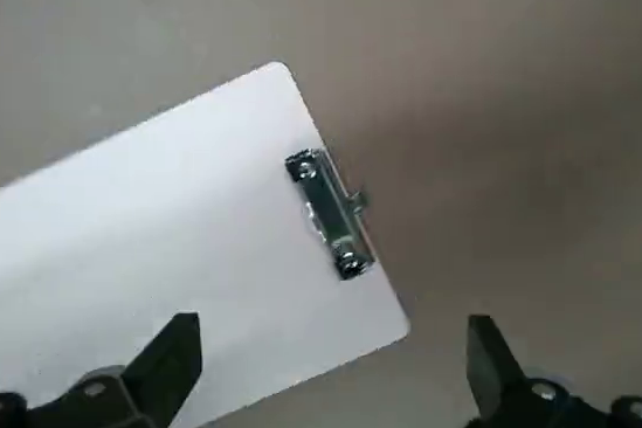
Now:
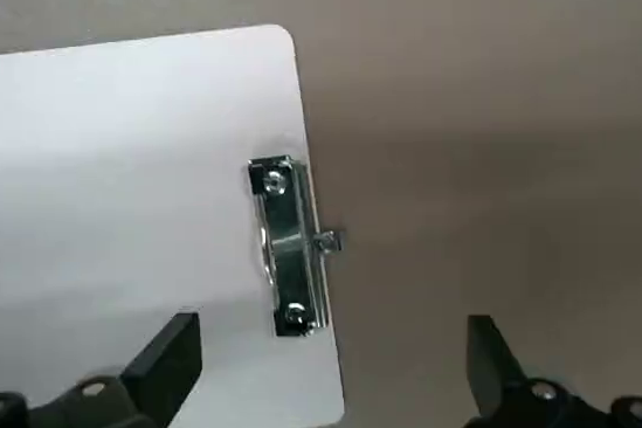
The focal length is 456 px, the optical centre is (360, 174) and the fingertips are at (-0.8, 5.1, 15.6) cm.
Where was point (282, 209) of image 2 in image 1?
[317, 188]
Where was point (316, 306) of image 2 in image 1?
[363, 251]
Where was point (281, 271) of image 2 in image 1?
[330, 232]
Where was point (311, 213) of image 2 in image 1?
[338, 184]
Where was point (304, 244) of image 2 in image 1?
[340, 208]
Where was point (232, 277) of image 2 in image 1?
[295, 244]
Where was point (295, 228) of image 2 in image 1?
[330, 198]
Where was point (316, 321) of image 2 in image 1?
[366, 262]
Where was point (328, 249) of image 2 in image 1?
[358, 206]
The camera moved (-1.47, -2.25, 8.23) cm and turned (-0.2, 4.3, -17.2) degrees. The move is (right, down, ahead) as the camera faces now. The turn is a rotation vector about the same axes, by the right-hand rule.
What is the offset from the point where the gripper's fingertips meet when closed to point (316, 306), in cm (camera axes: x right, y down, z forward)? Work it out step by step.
Match in image 1: (363, 251)
Lens distortion: small
Corrected for the turn = (363, 251) rotated by (0.2, -4.3, 17.2) degrees = (306, 242)
Shift in y = 242 − 306 = -64 px
Pixels from centre = 242 − 174 = 68 px
Depth = (focal length × move down − pixels from centre × move ahead) / shift = (456 × (-2.25) − 68 × 8.23) / (-64) = (-1026 − 559.64) / (-64) = -1585.64 / (-64) = 24.8 cm
Right of the camera = (x − centre x) × depth / focal length = (316 − 360) × 24.8 / 456 = -2.4 cm
Down from the camera = (y − centre y) × depth / focal length = (306 − 174) × 24.8 / 456 = 7.2 cm
From the fingertips = (right, down, depth) − fingertips = (-2.4, 7.2, 24.8) − (-0.8, 5.1, 15.6) = (-1.6, 2.1, 9.2) cm
Is that point where the fingertips would close? no
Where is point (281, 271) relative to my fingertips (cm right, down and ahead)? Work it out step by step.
Match in image 1: (330, 232)
Lens distortion: small
Corrected for the turn = (330, 232) rotated by (0.2, -4.3, 17.2) degrees = (280, 214)
Shift in y = 214 − 271 = -57 px
Pixels from centre = 214 − 174 = 40 px
Depth = (focal length × move down − pixels from centre × move ahead) / shift = (456 × (-2.25) − 40 × 8.23) / (-57) = (-1026 − 329.2) / (-57) = -1355.2 / (-57) = 23.8 cm
Right of the camera = (x − centre x) × depth / focal length = (281 − 360) × 23.8 / 456 = -4.1 cm
Down from the camera = (y − centre y) × depth / focal length = (271 − 174) × 23.8 / 456 = 5.1 cm
From the fingertips = (right, down, depth) − fingertips = (-4.1, 5.1, 23.8) − (-0.8, 5.1, 15.6) = (-3.3, 0.0, 8.2) cm
Is that point where the fingertips would close? no
